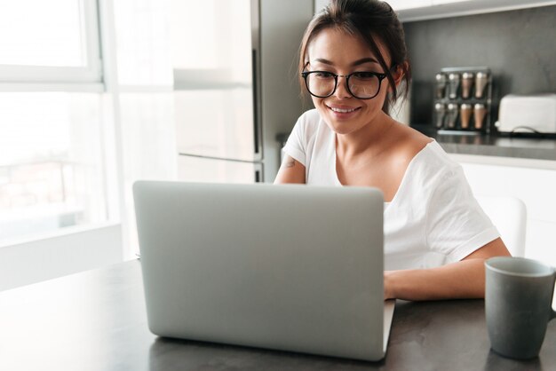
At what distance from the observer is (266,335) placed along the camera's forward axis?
70 centimetres

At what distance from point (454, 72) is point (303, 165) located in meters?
1.66

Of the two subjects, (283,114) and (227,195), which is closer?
(227,195)

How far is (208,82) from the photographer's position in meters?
2.93

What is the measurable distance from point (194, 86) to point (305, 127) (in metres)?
1.73

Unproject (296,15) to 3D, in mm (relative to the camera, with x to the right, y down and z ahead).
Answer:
(96, -900, 2900)

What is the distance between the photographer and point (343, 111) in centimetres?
112

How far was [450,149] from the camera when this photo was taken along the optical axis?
7.71 feet

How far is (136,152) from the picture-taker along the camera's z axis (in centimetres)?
332

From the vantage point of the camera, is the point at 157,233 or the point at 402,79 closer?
the point at 157,233

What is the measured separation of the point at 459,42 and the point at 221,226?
2.56m

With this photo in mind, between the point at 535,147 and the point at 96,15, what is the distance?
7.92 feet

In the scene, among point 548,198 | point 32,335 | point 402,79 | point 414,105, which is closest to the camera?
point 32,335

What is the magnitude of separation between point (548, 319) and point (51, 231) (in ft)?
8.90

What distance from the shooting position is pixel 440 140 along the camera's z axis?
2.45 m

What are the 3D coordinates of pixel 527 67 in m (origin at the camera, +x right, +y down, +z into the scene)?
(1.22, -0.58, 2.68)

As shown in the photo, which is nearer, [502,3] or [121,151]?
[502,3]

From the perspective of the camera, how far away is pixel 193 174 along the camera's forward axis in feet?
10.3

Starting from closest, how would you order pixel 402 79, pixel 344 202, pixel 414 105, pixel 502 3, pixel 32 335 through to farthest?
pixel 344 202 → pixel 32 335 → pixel 402 79 → pixel 502 3 → pixel 414 105

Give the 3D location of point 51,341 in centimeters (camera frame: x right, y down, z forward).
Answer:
(-31, 21, 75)

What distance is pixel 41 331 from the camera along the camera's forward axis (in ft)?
2.56

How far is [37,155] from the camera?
2.91 metres

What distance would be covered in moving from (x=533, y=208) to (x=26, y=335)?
189cm
